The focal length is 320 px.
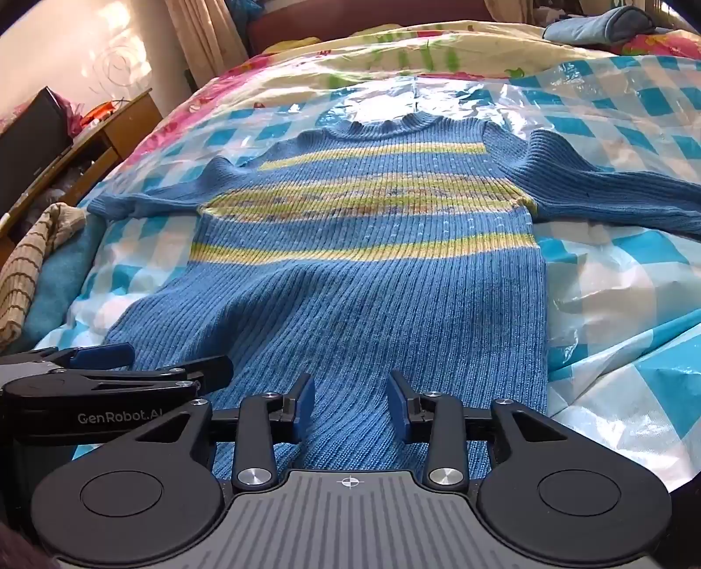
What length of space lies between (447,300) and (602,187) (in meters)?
0.204

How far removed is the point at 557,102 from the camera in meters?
0.341

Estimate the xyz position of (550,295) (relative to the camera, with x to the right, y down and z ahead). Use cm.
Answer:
(12.2, -0.4, 17.5)

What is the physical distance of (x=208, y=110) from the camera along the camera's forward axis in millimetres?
761

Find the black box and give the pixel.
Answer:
(31, 136)

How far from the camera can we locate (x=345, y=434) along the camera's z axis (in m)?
0.153

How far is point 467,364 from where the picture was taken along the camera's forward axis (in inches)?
6.32

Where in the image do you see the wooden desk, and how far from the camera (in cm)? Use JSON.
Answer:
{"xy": [110, 145], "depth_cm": 103.3}

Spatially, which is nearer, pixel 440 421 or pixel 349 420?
pixel 440 421

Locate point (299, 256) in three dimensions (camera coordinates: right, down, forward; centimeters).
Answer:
(-4.5, -3.9, 27.4)

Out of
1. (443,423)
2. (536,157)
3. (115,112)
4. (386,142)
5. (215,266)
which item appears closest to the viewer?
(443,423)

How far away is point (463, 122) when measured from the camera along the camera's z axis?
1.093ft

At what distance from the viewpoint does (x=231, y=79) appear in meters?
1.017

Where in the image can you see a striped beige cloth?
[31,272]

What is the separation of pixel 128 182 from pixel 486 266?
2.273ft

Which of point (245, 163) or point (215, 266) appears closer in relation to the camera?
point (215, 266)

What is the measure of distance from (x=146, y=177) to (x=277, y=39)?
1942 mm

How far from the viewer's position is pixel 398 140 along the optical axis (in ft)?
1.118

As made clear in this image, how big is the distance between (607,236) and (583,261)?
0.230ft

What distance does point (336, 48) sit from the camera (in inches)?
34.86
